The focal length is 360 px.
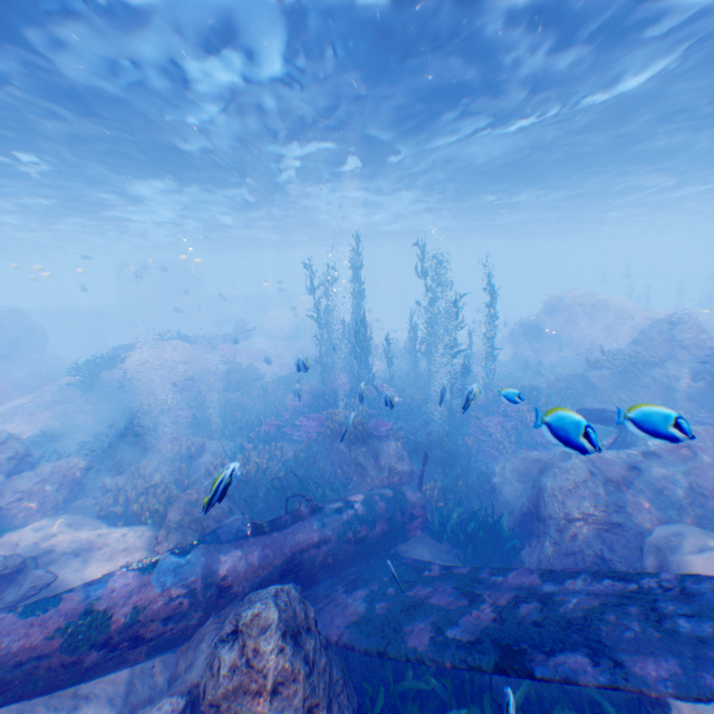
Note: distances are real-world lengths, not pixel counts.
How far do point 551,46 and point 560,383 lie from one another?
13.6m

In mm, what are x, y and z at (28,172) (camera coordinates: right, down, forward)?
(-16824, -9455, 18281)

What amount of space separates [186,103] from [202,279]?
36.2m

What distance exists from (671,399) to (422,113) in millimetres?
14743

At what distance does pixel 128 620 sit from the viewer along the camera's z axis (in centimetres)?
495

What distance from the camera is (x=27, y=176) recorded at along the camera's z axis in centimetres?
1889

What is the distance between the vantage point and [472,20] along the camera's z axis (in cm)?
917

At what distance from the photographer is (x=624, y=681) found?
133 inches

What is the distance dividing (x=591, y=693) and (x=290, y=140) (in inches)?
738

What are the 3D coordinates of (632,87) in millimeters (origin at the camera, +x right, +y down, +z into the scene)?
(9665, -9469, 12547)

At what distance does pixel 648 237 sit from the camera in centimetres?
5166

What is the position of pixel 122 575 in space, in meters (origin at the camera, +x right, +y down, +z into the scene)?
(-3.38, 3.14, 5.14)

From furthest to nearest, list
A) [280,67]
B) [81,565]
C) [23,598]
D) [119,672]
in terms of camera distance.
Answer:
[280,67], [81,565], [23,598], [119,672]

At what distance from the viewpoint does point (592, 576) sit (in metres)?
4.94

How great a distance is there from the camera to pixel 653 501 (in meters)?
7.74

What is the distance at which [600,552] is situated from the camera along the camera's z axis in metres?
7.12

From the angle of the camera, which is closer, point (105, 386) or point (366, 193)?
point (105, 386)

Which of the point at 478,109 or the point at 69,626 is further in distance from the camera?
the point at 478,109

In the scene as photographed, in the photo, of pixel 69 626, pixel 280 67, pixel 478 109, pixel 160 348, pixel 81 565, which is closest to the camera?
pixel 69 626

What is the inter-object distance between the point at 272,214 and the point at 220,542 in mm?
28080

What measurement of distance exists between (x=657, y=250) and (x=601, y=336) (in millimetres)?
69595

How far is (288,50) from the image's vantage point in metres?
10.0

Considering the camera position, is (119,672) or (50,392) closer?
(119,672)
